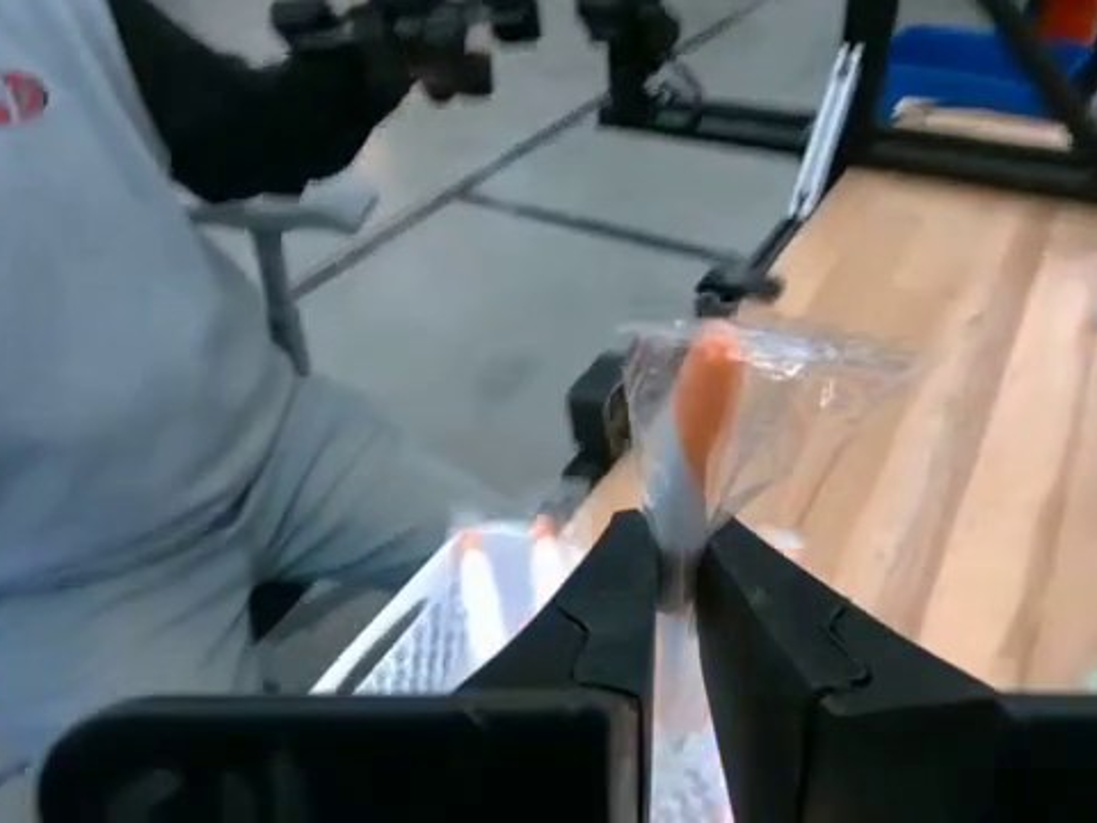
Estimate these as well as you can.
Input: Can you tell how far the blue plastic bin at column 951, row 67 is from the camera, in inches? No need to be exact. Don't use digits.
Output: eighty-four inches
